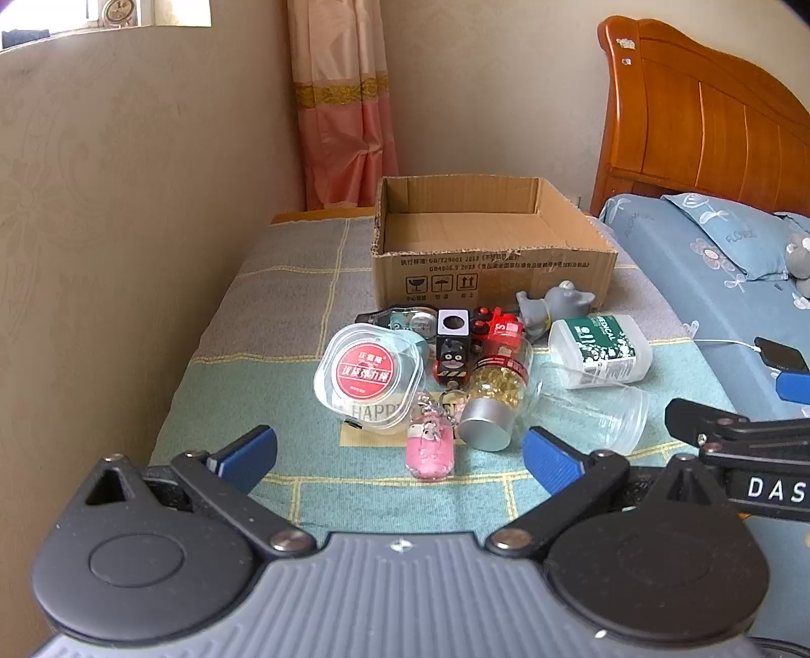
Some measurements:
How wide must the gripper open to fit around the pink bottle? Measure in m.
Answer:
Around 0.033 m.
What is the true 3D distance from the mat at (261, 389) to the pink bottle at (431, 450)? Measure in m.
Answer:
Around 0.161 m.
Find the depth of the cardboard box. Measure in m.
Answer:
Around 0.342 m.
